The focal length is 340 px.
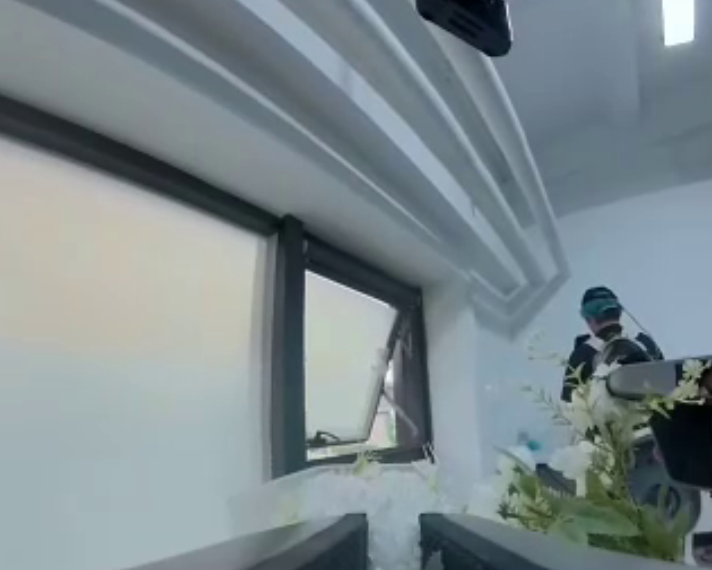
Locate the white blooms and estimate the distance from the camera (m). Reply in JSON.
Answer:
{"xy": [392, 564], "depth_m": 0.088}

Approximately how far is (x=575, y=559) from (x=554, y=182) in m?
3.025

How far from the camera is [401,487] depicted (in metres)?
0.103

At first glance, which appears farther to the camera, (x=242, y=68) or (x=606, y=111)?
(x=606, y=111)

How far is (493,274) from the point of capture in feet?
7.119

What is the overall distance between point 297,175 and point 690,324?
2349 mm

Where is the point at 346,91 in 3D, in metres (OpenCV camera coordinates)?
(-0.034, -0.591, 1.007)

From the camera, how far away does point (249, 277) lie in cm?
113.9

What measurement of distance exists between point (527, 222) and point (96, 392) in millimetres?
2798

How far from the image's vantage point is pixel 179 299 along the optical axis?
3.046 ft

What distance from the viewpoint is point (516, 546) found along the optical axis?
2.55 inches

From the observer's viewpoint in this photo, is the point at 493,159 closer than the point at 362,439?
No

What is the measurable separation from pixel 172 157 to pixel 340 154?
510 mm

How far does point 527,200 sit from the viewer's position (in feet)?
4.799

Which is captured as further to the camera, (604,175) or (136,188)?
(604,175)

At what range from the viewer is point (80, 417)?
0.642m

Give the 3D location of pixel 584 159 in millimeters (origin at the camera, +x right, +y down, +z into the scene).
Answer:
(1768, -1064, 2369)

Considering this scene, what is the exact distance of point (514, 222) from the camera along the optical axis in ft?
5.429
